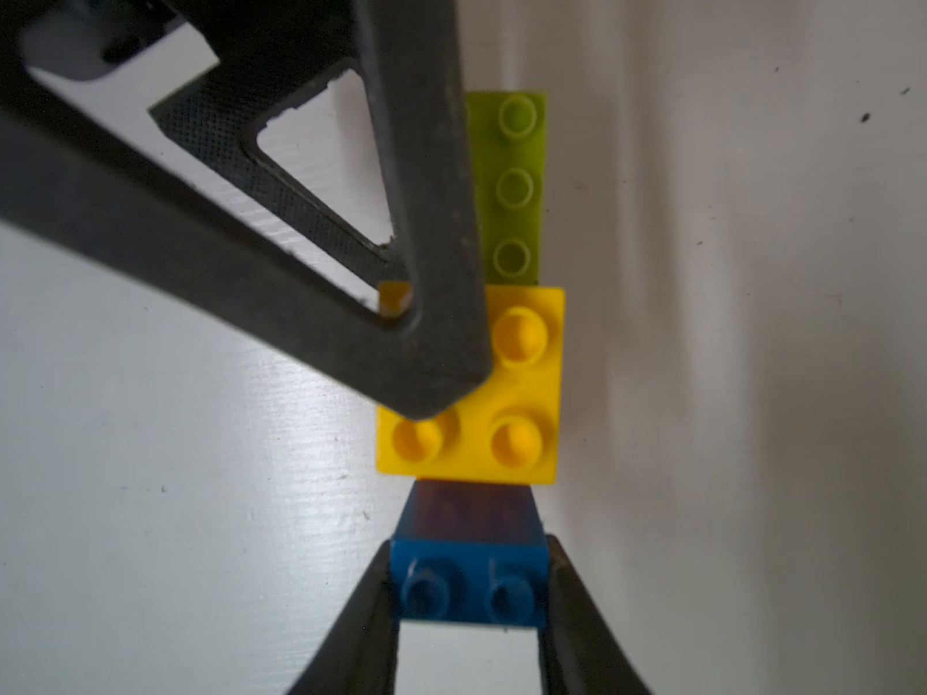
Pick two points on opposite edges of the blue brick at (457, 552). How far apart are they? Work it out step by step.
Real size ≈ 3.0 cm
Endpoints: (391, 548), (548, 558)
Size in pixels = √((548 − 391)² + (558 − 548)²) = 157 px
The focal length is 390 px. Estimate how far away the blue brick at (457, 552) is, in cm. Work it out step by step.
Distance = focal length × real size ÷ size in pixels = 390 × 3.0 ÷ 157 = 7.5 cm
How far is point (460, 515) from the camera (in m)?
0.08
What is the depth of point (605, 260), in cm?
16.0
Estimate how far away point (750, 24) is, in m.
0.15
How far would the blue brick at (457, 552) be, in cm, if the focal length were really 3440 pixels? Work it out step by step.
Distance = focal length × real size ÷ size in pixels = 3440 × 3.0 ÷ 157 = 65.7 cm
